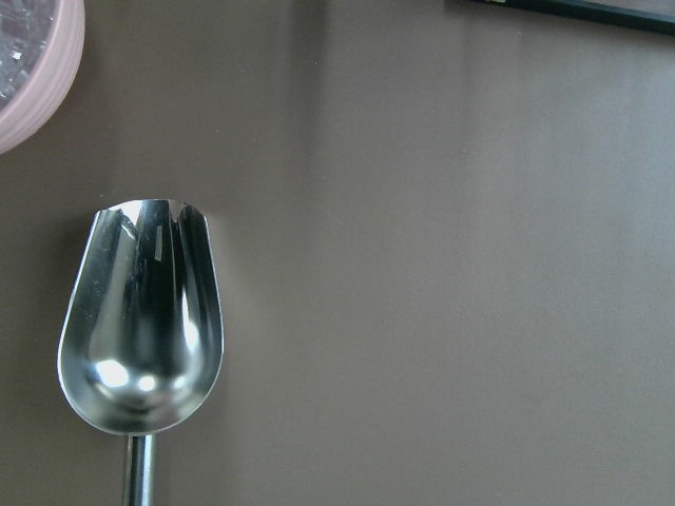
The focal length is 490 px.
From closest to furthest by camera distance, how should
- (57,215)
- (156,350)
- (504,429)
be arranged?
(156,350) → (57,215) → (504,429)

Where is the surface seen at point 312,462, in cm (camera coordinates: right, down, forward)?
(-1.9, 15.2, 35.1)

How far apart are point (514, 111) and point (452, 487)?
0.283 meters

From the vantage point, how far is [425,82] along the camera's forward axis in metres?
0.356

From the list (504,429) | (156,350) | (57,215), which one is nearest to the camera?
(156,350)

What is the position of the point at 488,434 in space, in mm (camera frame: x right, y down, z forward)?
(112, 137, 363)

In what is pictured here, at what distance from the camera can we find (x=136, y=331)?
1.020 ft

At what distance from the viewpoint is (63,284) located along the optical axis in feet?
1.097

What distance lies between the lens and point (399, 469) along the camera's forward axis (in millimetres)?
357

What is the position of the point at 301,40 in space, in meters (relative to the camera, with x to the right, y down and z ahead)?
(-0.027, -0.151, 0.348)

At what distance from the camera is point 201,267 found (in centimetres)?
32.2

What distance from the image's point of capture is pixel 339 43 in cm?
35.0

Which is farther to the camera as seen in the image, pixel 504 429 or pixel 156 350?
pixel 504 429

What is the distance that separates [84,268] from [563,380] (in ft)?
1.138

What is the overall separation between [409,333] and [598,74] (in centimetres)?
24.3

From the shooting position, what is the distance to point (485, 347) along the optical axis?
1.188ft

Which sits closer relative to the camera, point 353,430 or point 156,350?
point 156,350

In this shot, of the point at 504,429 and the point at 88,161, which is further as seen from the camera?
the point at 504,429

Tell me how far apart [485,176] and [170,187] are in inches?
8.95

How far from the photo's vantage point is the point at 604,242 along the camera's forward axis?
0.370 meters

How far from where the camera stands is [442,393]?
359mm

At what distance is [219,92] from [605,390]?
1.187ft

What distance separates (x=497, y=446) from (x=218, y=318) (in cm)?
22.6
